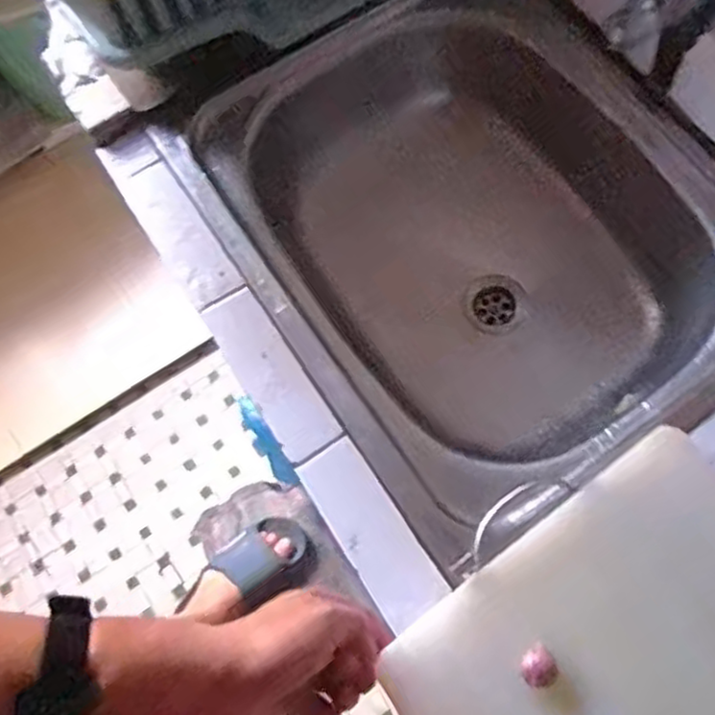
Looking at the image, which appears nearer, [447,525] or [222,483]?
[447,525]

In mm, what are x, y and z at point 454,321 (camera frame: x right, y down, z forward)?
(103, -39, 712)

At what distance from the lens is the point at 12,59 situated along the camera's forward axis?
1.306m

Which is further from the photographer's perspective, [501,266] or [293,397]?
[501,266]

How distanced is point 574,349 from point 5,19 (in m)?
1.139

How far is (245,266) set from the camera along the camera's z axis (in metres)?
0.574

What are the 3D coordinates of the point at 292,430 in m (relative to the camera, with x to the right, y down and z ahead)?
(-0.050, 0.056, 0.539)

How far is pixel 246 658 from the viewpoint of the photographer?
396mm

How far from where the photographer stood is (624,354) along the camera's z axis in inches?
26.25

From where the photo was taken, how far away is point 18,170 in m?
1.526

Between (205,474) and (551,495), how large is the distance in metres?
0.923

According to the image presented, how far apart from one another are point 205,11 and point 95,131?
0.146m

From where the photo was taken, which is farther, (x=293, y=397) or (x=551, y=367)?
(x=551, y=367)

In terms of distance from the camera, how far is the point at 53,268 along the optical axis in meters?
1.684

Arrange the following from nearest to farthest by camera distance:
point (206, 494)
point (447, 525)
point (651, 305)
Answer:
point (447, 525) < point (651, 305) < point (206, 494)

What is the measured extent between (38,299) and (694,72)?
155.9cm

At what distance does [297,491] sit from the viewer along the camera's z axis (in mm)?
1275

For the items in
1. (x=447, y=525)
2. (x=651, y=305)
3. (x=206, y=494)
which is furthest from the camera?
(x=206, y=494)

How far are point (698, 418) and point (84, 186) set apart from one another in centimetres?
146.1

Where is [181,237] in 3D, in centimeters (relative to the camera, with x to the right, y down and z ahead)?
(-15.0, -10.4, 59.4)

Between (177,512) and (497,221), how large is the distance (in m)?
0.870

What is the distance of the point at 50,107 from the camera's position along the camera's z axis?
143.9 cm

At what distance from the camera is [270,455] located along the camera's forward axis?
126.9 centimetres
